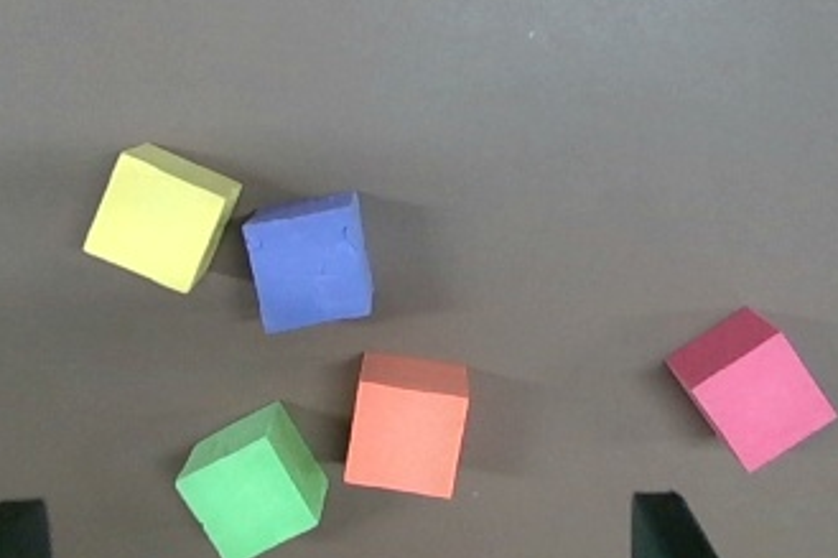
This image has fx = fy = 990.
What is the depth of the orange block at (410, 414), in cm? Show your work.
Physical size ≈ 7.5 cm
Endpoints: (398, 491), (419, 360)
Size in the image = √((419 − 398)² + (491 − 360)²) = 133 px
Distance = focal length × physical size / size in the image = 990 × 7.5 / 133 = 55.8 cm
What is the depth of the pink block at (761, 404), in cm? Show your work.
Physical size ≈ 7.7 cm
Endpoints: (712, 329), (791, 448)
Size in the image = √((791 − 712)² + (448 − 329)²) = 143 px
Distance = focal length × physical size / size in the image = 990 × 7.7 / 143 = 53.3 cm
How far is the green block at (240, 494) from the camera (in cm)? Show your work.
Physical size ≈ 7.2 cm
Endpoints: (199, 520), (309, 451)
Size in the image = √((309 − 199)² + (520 − 451)²) = 130 px
Distance = focal length × physical size / size in the image = 990 × 7.2 / 130 = 54.8 cm
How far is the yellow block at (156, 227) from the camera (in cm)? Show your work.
Physical size ≈ 6.7 cm
Endpoints: (137, 274), (185, 162)
Size in the image = √((185 − 137)² + (274 − 162)²) = 122 px
Distance = focal length × physical size / size in the image = 990 × 6.7 / 122 = 54.4 cm
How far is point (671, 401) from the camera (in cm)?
59.9
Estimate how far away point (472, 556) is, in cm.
61.2
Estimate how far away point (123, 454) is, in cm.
61.0
